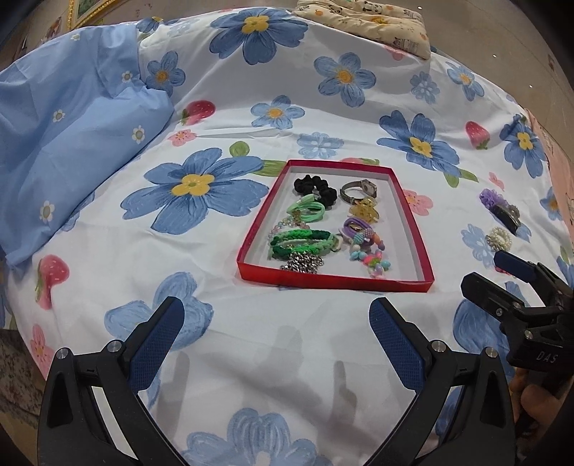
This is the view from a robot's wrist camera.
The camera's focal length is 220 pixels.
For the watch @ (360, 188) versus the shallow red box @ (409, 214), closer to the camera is the shallow red box.
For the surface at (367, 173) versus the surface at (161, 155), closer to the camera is the surface at (367, 173).
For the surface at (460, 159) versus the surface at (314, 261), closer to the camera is the surface at (314, 261).
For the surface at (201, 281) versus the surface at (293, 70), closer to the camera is the surface at (201, 281).
